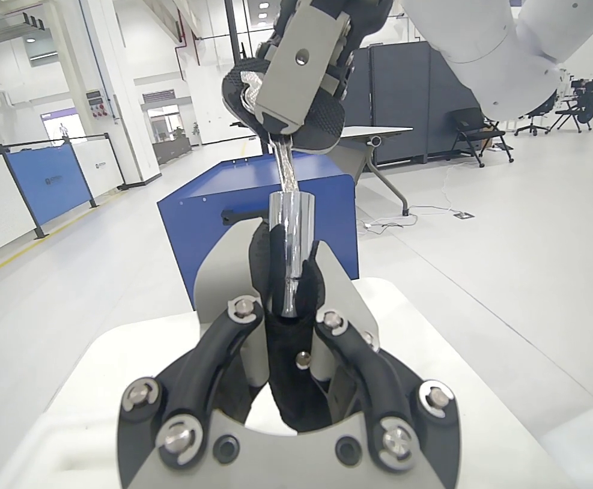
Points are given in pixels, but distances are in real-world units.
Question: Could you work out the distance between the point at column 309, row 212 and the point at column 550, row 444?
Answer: 0.73 m

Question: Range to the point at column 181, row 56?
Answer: 6.51 m

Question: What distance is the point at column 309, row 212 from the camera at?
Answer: 0.12 m

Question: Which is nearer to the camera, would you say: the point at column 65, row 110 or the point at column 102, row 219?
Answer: The point at column 102, row 219

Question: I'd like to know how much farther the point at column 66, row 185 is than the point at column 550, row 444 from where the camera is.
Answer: 3.62 m

